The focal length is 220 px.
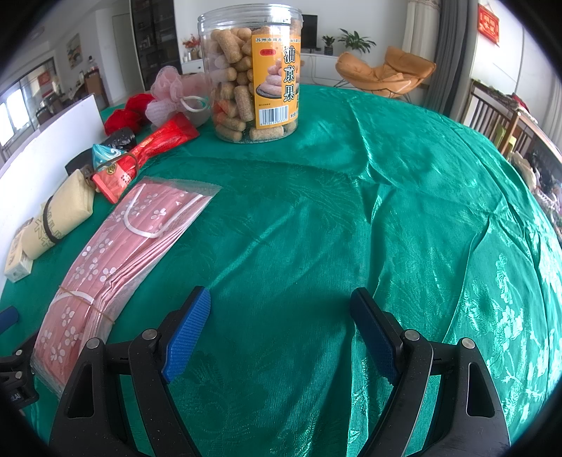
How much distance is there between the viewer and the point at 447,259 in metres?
0.128

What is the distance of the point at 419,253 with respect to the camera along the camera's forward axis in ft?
0.435

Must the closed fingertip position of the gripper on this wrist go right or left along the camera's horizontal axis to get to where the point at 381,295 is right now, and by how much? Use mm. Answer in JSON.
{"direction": "right", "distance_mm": 60}

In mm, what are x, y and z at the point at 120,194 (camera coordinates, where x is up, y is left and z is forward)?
(38, 158, 171)

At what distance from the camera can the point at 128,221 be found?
130 millimetres

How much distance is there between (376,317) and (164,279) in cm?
12.2

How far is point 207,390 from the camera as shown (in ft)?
0.275

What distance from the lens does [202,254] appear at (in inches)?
5.25

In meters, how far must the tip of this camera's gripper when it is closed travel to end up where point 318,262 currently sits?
0.029

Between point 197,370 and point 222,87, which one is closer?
point 197,370

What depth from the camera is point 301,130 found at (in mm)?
236

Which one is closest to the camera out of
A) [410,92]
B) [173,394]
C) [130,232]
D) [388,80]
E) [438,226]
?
[173,394]

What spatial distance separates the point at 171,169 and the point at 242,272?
0.140m

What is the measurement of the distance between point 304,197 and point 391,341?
121 mm

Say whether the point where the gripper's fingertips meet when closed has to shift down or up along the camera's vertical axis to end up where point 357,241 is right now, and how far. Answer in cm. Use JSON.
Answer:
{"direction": "up", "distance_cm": 3.1}

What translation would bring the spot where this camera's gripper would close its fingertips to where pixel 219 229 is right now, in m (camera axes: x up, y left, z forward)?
(0.039, 0.043, 0.017)

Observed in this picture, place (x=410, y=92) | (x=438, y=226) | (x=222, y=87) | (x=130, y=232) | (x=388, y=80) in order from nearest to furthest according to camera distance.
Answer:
1. (x=130, y=232)
2. (x=438, y=226)
3. (x=222, y=87)
4. (x=388, y=80)
5. (x=410, y=92)

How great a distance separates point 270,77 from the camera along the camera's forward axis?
163 mm

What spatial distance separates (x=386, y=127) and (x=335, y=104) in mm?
98

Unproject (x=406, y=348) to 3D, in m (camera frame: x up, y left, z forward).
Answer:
(-0.043, -0.048, 0.063)

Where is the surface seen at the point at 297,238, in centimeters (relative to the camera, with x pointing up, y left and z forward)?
(-0.3, -1.2, 14.1)

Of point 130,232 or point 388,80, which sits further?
point 388,80

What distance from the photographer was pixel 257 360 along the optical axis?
0.095 meters

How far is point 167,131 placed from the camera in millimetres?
202

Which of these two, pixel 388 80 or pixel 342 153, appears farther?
pixel 388 80

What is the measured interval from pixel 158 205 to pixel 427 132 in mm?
393

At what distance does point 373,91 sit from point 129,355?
1.769 meters
